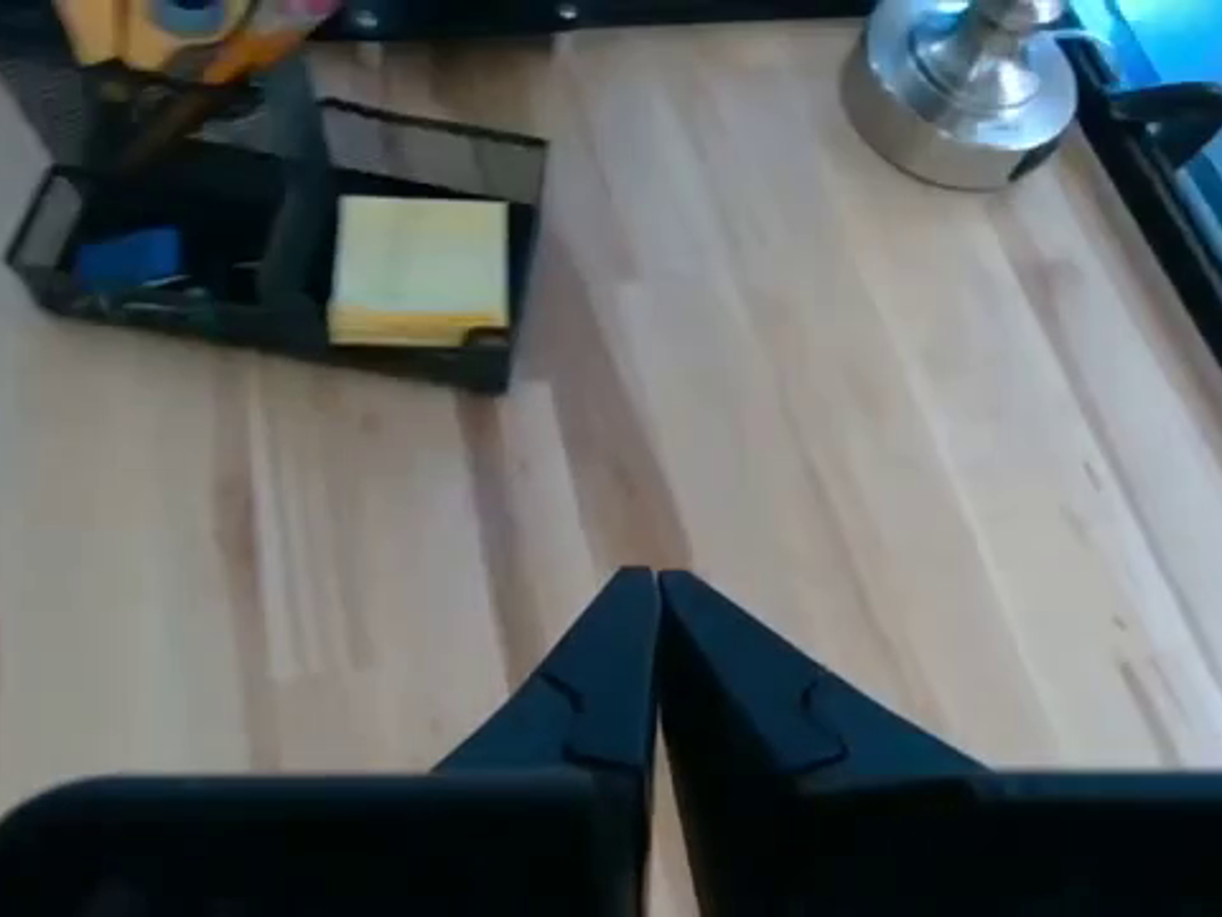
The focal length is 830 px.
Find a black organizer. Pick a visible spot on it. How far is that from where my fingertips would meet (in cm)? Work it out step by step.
Where the fingertips would meet: at (667, 601), depth ≈ 10.9 cm
Black organizer: at (245, 187), depth ≈ 34.8 cm
Forward = object depth − fingertip depth = 34.8 − 10.9 = 23.9 cm
Right of the fingertips ≈ -15.5 cm
Down from the fingertips ≈ -13.4 cm
Distance = √(forward² + right² + down²) = √(23.9² + (-15.5)² + (-13.4)²) = 31.5 cm
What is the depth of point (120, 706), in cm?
30.0
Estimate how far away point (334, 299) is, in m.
0.356
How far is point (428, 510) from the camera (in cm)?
34.7
